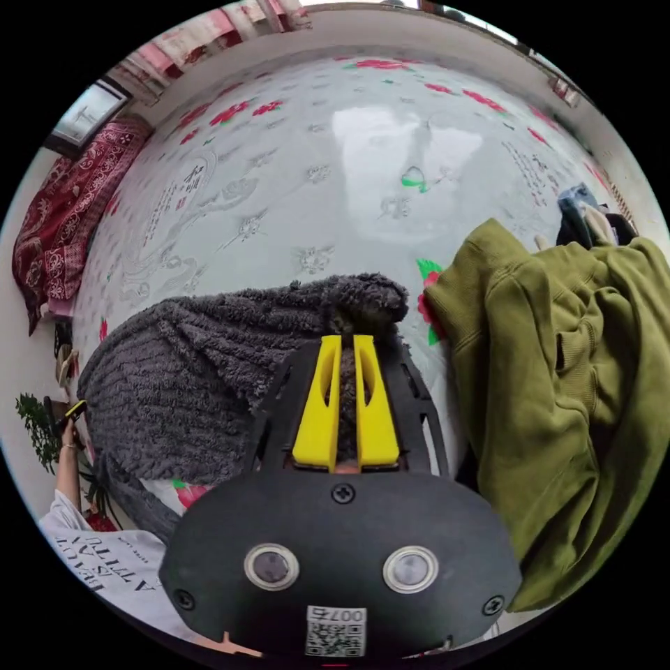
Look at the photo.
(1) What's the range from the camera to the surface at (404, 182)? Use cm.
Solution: 21.1
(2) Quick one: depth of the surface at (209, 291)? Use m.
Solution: 0.248
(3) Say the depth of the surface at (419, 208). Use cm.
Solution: 20.8
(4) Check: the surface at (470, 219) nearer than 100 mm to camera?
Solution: No
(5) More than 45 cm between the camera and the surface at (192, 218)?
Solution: No
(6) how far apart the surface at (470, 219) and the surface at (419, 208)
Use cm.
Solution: 7.4
